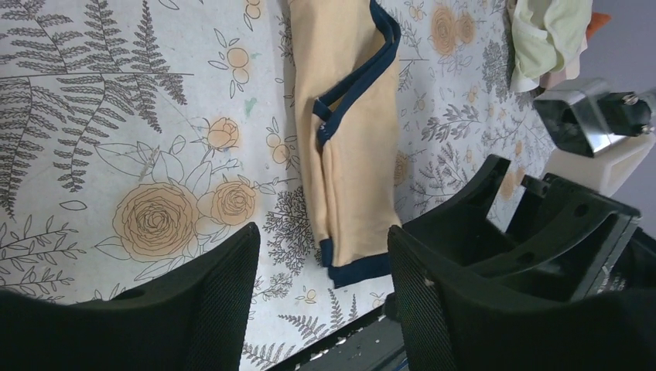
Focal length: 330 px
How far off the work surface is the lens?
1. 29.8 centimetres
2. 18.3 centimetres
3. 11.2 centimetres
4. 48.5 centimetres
2

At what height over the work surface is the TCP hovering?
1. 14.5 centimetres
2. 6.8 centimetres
2

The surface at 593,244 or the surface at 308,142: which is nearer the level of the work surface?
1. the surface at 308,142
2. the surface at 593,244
1

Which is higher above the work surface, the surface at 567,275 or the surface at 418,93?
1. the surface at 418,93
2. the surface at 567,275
2

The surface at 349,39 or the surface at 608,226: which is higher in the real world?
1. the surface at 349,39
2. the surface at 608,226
2

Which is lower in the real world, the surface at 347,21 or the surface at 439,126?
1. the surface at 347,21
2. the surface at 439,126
2

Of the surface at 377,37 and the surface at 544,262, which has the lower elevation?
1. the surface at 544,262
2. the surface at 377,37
2

